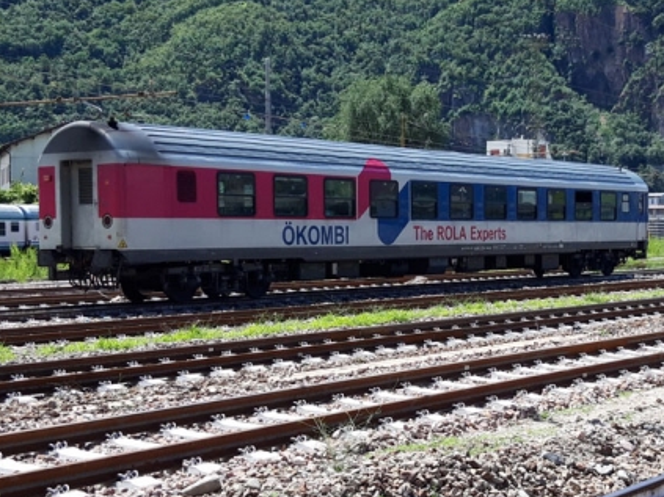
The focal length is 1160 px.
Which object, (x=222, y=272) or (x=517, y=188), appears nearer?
(x=222, y=272)

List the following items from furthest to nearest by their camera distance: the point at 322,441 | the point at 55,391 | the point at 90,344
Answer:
the point at 90,344 → the point at 55,391 → the point at 322,441

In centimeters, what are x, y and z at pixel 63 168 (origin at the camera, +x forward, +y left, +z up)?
(2122, 495, 148)

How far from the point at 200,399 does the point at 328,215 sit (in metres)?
12.9

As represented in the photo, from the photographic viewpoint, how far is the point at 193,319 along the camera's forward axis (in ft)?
61.4

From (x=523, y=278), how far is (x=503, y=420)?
74.2 feet

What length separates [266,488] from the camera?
7726 mm

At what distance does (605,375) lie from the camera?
1380cm

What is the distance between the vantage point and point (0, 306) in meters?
22.0

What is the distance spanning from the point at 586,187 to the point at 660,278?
13.4ft

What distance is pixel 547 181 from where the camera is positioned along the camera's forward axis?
3081 centimetres

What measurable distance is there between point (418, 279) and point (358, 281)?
2.24 meters

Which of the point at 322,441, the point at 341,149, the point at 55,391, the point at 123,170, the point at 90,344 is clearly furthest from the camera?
the point at 341,149

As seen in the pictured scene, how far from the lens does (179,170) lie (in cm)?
2082

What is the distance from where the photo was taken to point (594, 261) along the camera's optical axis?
34.5 metres

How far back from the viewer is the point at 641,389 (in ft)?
42.2

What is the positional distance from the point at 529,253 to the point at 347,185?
26.1ft

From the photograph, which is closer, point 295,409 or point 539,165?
point 295,409

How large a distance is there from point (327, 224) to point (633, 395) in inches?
478

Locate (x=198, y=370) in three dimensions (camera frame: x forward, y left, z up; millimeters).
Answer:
(13147, 1524, -1398)

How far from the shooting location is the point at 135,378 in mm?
12366

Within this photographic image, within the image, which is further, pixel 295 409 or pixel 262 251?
pixel 262 251

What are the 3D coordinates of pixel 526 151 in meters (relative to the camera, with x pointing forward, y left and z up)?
(76.65, -12.66, 6.32)
